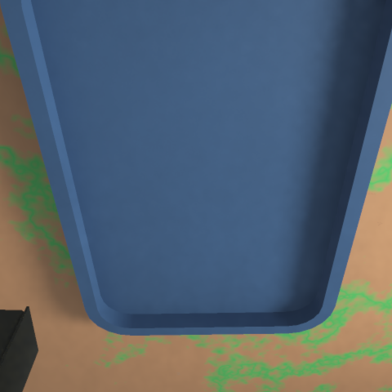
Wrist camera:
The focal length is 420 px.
**how far forward must the claw go to be level with the tray at column 209, row 150
(in centimeters) No need to be exact. Tell me briefly.**
The tray at column 209, row 150: 7 centimetres.

**Please tell me if, in the camera image, the end effector must shift up or down to be aimed at the tray at column 209, row 150. Tell me briefly.**
Up, in its own frame.

